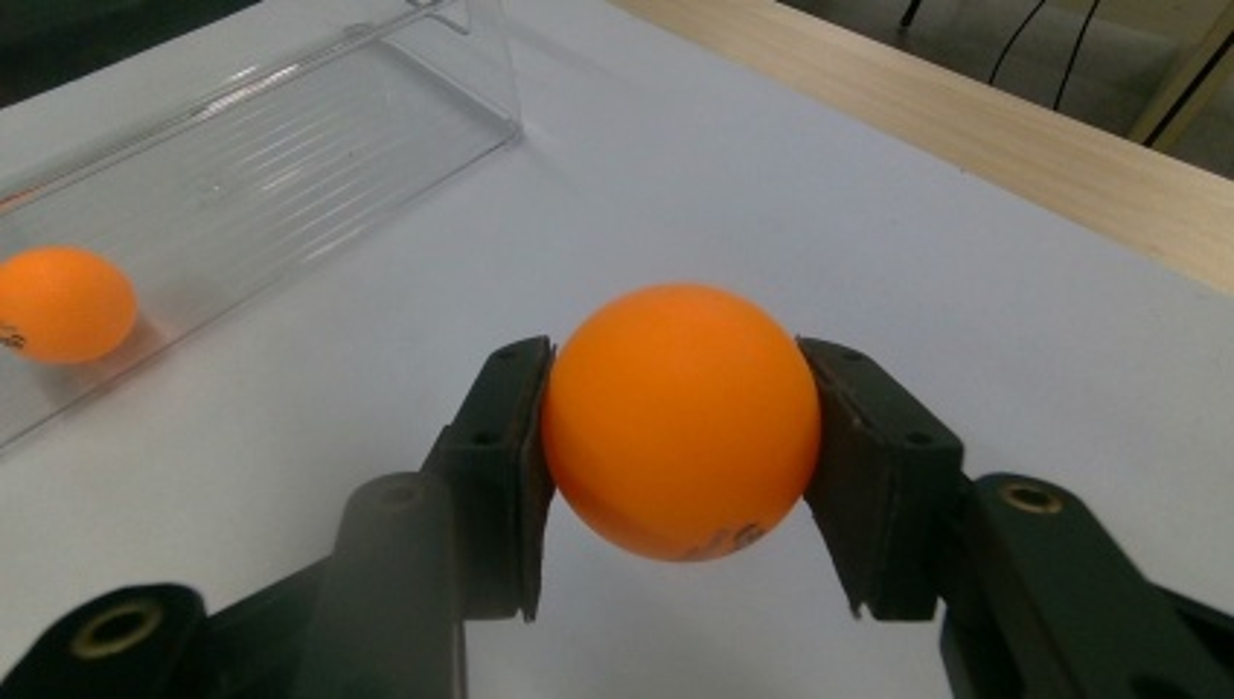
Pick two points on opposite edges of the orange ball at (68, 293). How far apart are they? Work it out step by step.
Actual size ~ 3.8 cm
Edges: (68, 249), (68, 362)
Size in pixels = 362 - 249 = 113 px
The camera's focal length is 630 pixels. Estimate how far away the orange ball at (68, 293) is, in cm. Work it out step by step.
Depth = focal length * actual size / size in pixels = 630 * 3.8 / 113 = 21.2 cm
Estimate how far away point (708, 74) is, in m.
0.325
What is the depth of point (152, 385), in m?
0.230
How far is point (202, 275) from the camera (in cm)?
26.0
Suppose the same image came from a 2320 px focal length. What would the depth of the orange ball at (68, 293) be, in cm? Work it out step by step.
Depth = focal length * actual size / size in pixels = 2320 * 3.8 / 113 = 78.0 cm
